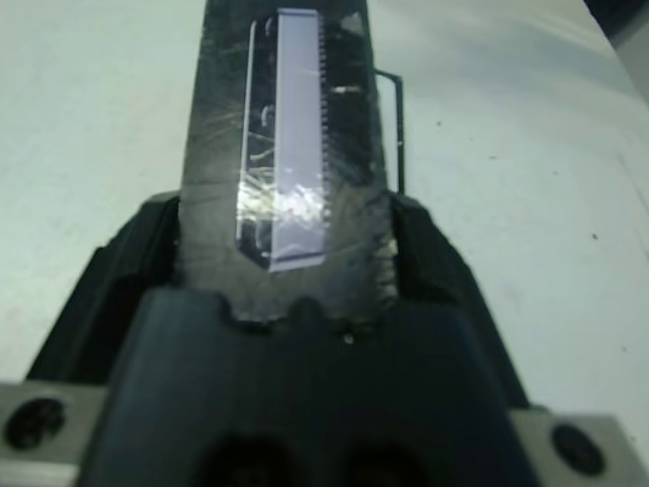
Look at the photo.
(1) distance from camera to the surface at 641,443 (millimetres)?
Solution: 135 millimetres
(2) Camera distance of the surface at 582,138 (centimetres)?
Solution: 23.0 centimetres
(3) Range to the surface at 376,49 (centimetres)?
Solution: 20.7 centimetres
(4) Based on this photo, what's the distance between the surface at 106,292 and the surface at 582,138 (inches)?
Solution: 10.4 inches
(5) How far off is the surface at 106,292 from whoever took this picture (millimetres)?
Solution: 67 millimetres
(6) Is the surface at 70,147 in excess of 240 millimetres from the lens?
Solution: no
